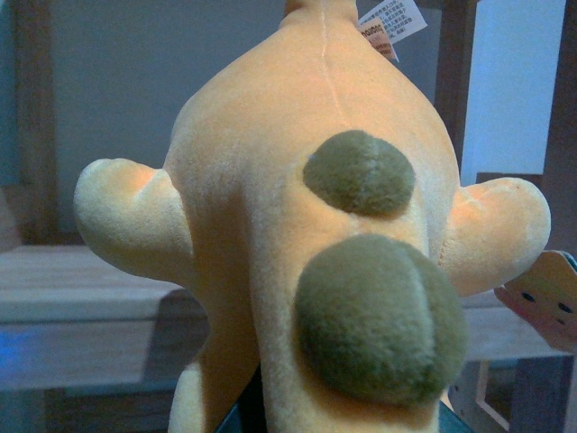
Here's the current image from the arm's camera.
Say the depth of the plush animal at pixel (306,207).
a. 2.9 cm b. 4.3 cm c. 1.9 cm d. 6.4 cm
d. 6.4 cm
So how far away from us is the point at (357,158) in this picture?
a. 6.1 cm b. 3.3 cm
a. 6.1 cm
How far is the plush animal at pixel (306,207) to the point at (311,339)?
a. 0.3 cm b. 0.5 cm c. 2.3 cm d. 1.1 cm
c. 2.3 cm
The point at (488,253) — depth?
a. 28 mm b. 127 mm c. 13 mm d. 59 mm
b. 127 mm
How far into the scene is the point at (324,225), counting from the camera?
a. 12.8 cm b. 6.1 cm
b. 6.1 cm
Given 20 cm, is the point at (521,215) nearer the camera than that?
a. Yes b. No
a. Yes
